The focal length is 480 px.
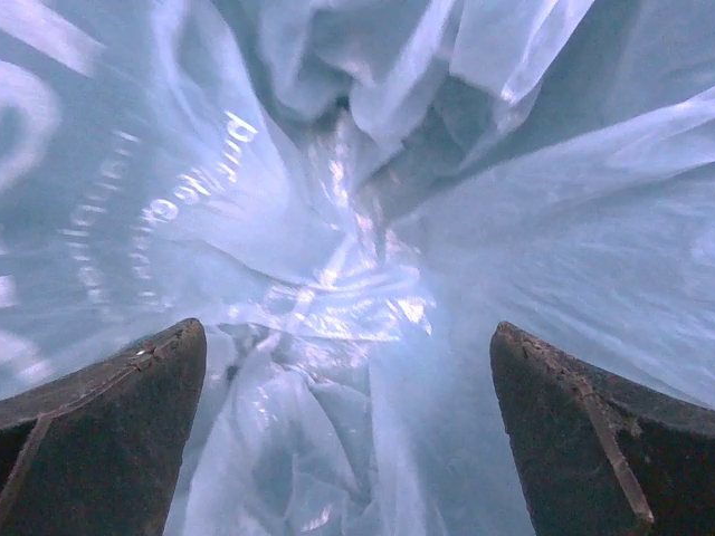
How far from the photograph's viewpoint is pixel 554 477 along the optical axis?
102 mm

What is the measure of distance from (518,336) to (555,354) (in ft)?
0.057

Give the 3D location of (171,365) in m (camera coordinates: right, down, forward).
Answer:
(-0.046, 0.024, 0.120)

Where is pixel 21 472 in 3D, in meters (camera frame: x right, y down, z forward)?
(-0.047, 0.029, 0.066)

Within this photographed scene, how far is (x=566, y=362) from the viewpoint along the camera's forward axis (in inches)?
4.15

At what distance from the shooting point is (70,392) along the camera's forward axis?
8.7cm

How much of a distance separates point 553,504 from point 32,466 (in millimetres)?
98

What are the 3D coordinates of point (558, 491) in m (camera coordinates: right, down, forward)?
(0.042, 0.047, 0.101)

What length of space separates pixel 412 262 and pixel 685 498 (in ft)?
0.523

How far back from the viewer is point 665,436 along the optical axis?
0.066 metres

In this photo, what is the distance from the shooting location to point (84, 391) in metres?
0.087

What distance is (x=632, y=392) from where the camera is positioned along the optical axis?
89mm

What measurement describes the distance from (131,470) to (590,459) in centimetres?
9.0

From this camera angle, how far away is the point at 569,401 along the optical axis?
9.6 cm

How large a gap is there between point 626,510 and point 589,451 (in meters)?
0.013

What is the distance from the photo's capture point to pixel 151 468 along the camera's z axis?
0.108 m

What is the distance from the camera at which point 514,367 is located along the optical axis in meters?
0.128
